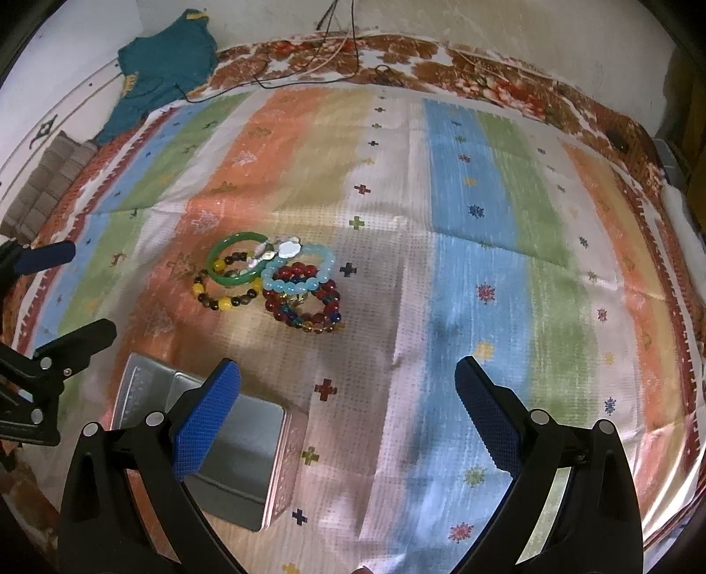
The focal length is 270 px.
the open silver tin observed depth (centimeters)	18.4
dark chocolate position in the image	dark chocolate not visible
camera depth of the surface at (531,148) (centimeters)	38.9
